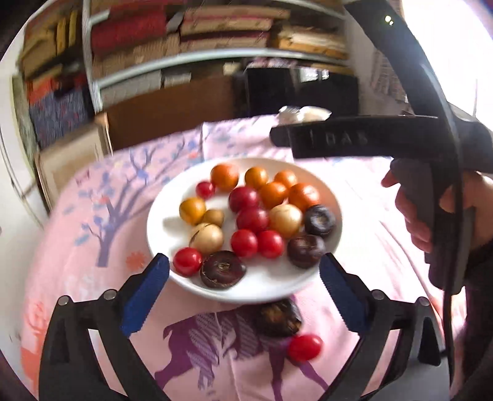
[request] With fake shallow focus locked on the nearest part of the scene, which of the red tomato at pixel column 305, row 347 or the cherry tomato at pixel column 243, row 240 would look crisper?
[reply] the red tomato
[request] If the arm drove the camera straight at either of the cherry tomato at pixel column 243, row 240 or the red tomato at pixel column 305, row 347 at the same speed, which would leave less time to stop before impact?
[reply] the red tomato
